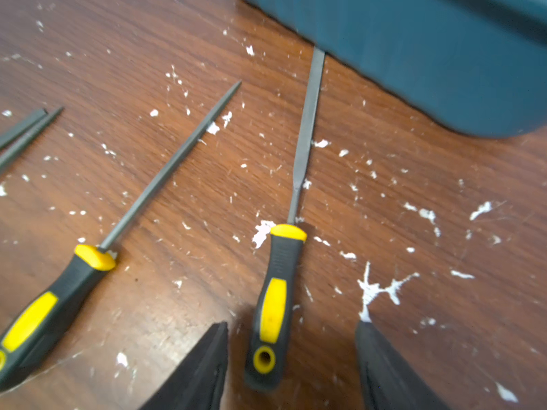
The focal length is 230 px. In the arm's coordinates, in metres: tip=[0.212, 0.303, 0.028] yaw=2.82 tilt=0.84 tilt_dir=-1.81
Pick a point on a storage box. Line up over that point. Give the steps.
Storage box: at (440, 63)
Where the gripper would land: (278, 336)
Error right in the image ≈ 0.072 m
Error up in the image ≈ 0.103 m
Image right, in the arm's axes = (cos(yaw), sin(yaw)) = (cos(2.82), sin(2.82)) = (-0.949, 0.316)
Image up, in the arm's axes = (-sin(yaw), cos(yaw)) = (-0.316, -0.949)
Move = error right × image right + error up × image up = 0.072 × (-0.949, 0.316) + 0.103 × (-0.316, -0.949) = (-0.101, -0.075) m
Target = tip + move = (0.212, 0.303) + (-0.101, -0.075) = (0.111, 0.228) m
Distance to move = √((-0.101)² + (-0.075)²) = 0.126 m
Lined up to begin with (within 0.02 m)? 0.126 ≥ 0.02, so no
